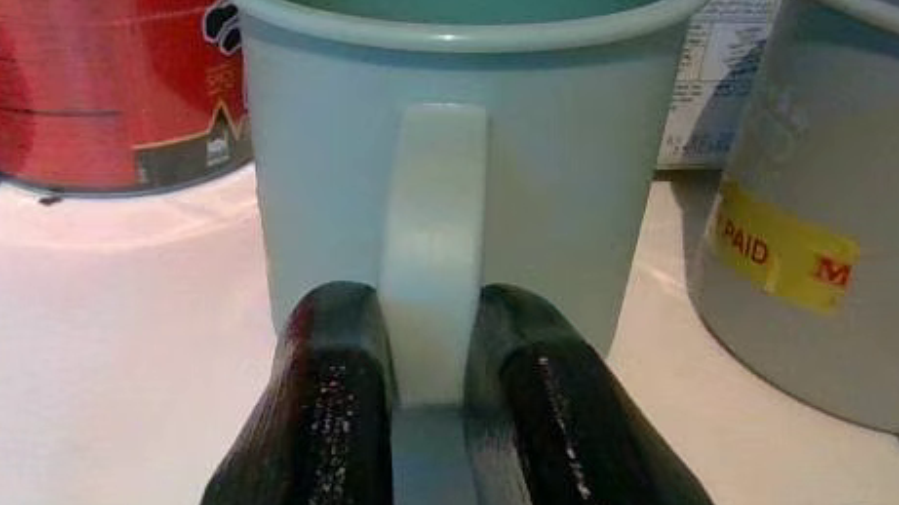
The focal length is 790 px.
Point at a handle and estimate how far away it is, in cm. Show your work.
Position in the image: (435, 201)
Edges: (384, 249), (481, 260)
Span in the image = √((481 − 384)² + (260 − 249)²) = 98 px
True span ≈ 1.1 cm
Distance from the camera = focal length × true span / span in the image = 790 × 1.1 / 98 = 8.9 cm
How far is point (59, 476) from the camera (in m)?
0.14
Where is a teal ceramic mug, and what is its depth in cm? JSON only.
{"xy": [459, 75], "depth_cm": 10.8}
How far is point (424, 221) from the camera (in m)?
0.10
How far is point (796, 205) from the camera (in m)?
0.14
